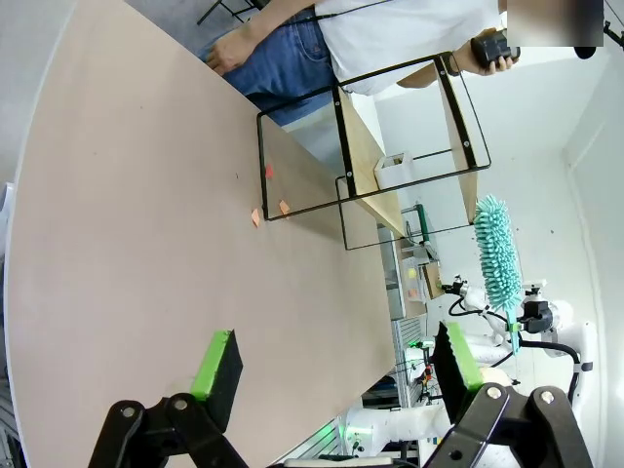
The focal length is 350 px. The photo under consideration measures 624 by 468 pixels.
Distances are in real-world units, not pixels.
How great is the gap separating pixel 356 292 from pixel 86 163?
76.6 cm

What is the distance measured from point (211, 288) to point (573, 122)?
2.99m

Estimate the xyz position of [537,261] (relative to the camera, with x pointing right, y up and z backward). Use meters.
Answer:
(2.064, -0.205, -2.782)

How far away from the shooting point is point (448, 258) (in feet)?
10.44

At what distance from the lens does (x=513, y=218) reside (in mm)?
2931

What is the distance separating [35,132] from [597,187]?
329.0cm

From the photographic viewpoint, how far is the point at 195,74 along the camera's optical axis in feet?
1.53

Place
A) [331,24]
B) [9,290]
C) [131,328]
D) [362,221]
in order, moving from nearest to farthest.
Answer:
[9,290] < [131,328] < [331,24] < [362,221]

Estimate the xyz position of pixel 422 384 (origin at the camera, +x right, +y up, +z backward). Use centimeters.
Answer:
(81.0, -106.7, -236.6)

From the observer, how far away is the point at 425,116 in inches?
86.98

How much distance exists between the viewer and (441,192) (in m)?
3.03

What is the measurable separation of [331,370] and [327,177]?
0.48 metres

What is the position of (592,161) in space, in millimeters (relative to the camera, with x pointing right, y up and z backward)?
(2283, 636, -2188)

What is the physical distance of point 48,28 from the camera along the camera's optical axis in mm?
236

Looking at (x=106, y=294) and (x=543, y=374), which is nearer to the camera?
(x=106, y=294)

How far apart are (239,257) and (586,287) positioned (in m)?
3.33

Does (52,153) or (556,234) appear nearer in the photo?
(52,153)

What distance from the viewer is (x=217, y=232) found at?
0.46 m

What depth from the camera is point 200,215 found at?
1.409 feet

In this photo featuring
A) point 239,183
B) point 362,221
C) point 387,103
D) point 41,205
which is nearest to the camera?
point 41,205

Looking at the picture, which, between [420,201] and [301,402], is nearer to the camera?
[301,402]

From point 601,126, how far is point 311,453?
2766mm

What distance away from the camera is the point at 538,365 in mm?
2602
